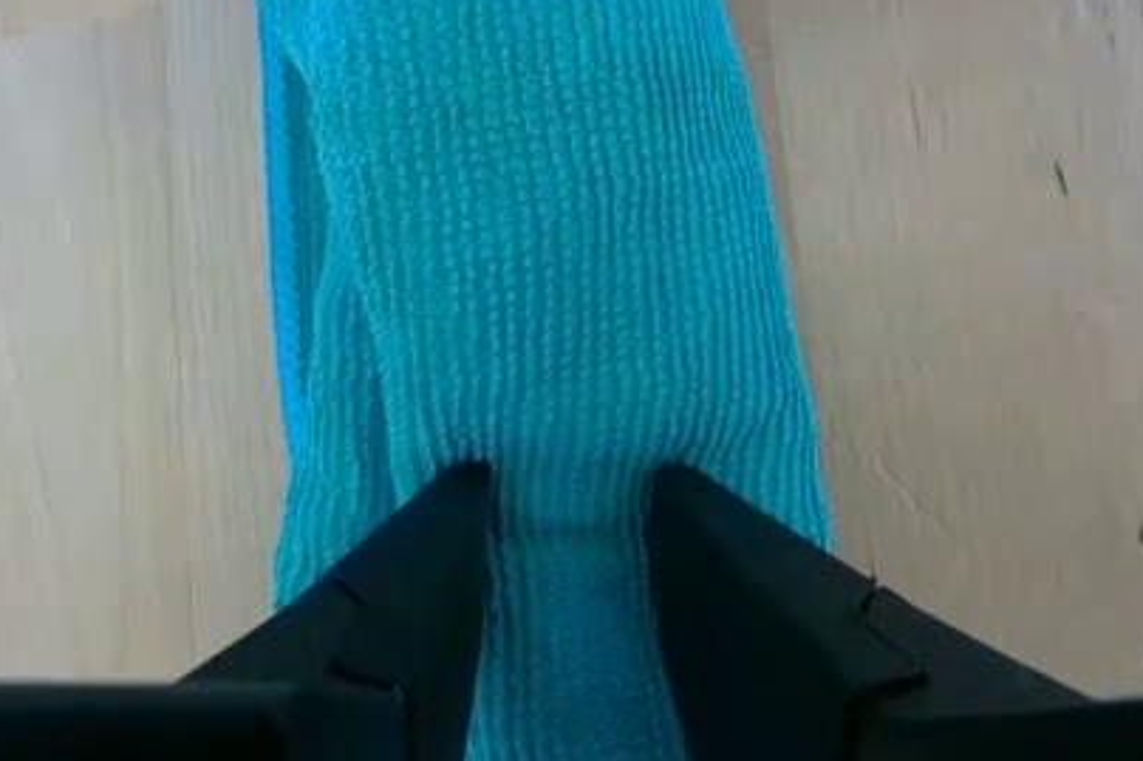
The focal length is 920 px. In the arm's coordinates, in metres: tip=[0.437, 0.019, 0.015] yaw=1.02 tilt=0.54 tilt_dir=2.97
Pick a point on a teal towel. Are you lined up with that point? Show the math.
Teal towel: pixel (533, 301)
Spot straight below the gripper: (573, 514)
Offset right in the image ≈ -0.003 m
Offset up in the image ≈ 0.024 m
Image right, in the arm's axes = (cos(yaw), sin(yaw)) = (cos(1.02), sin(1.02)) = (0.523, 0.852)
Image up, in the arm's axes = (-sin(yaw), cos(yaw)) = (-0.852, 0.523)
Move = offset right · image right + offset up · image up = -0.003 · (0.523, 0.852) + 0.024 · (-0.852, 0.523) = (-0.022, 0.010) m
Target = tip + move = (0.437, 0.019) + (-0.022, 0.010) = (0.415, 0.029) m
Length of the move = √((-0.022)² + 0.010²) = 0.024 m
Lined up (within 0.02 m)? 0.024 ≥ 0.02, so no
